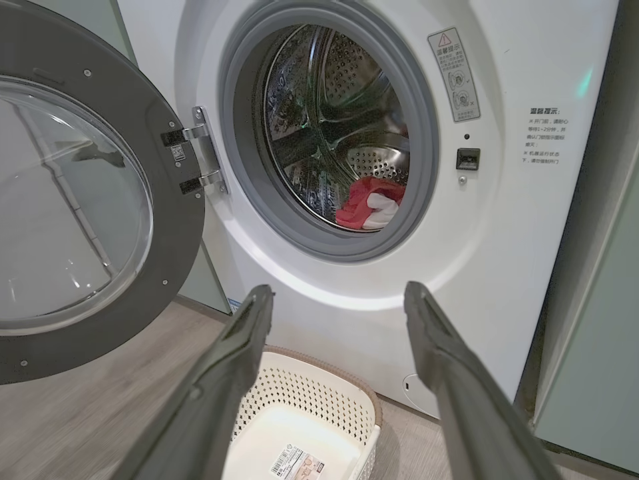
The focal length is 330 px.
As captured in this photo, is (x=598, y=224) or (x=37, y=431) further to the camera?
(x=37, y=431)

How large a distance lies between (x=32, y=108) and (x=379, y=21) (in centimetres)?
39.2

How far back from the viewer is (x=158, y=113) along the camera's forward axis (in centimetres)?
46.5

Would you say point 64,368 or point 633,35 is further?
point 64,368

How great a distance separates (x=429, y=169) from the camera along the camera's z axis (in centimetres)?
35.1

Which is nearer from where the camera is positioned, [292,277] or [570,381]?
[570,381]

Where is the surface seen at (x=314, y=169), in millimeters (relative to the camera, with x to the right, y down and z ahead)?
(-11, -164, 768)

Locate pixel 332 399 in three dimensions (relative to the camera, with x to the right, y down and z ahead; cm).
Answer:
(2.3, 27.8, 56.3)

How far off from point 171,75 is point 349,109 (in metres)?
0.37

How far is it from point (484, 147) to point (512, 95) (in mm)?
57

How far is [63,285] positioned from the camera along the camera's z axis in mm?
448

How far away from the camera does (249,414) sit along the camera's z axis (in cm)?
61.7

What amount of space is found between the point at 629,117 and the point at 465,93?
0.13 m

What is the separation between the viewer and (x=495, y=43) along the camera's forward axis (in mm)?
251

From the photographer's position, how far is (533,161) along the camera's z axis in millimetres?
277

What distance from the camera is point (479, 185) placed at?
33.1 centimetres

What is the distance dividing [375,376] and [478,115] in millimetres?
472

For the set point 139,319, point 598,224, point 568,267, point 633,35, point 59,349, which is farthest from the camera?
point 139,319

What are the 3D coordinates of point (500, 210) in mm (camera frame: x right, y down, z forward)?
(181, -29, 315)

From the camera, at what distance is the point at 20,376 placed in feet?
1.44

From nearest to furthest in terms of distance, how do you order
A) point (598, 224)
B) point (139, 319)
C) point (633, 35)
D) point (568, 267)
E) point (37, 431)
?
point (633, 35) < point (598, 224) < point (568, 267) < point (139, 319) < point (37, 431)

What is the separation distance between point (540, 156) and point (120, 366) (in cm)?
99.3

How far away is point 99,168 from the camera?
1.427 ft
